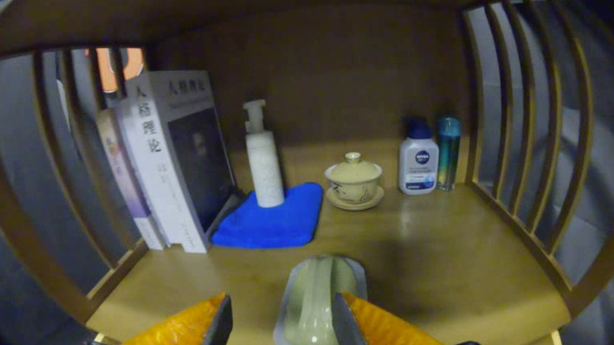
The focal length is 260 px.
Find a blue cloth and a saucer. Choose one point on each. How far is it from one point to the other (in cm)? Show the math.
Blue cloth: at (276, 227), depth ≈ 32.9 cm
Saucer: at (344, 205), depth ≈ 36.5 cm
Gap in the image plane ≈ 9.9 cm
Depth gap = 36.5 - 32.9 = 3.6 cm
Distance = sqrt(gap in the image plane^2 + depth gap^2) = sqrt(9.9^2 + 3.6^2) = 10.5 cm
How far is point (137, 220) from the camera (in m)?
0.32
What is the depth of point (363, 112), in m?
0.37
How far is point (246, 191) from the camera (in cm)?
46.1
